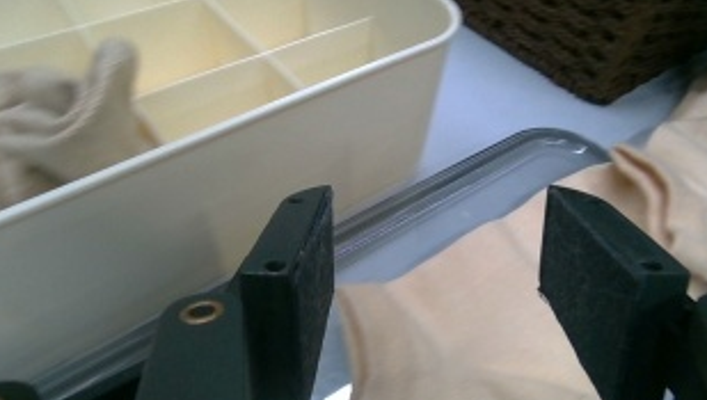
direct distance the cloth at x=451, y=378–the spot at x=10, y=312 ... 13 cm
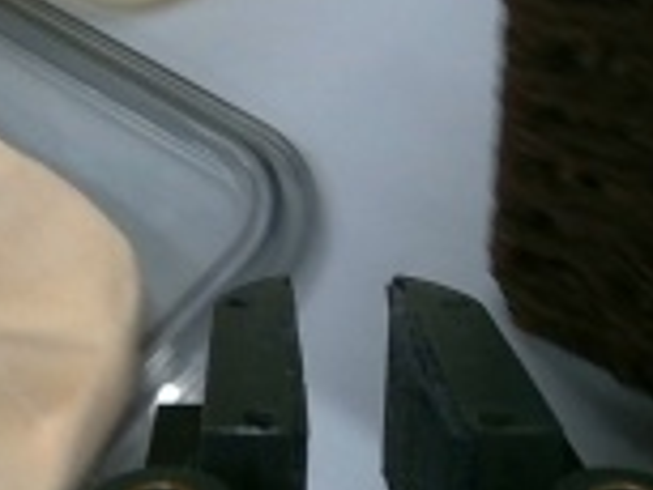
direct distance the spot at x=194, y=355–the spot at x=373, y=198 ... 5 cm
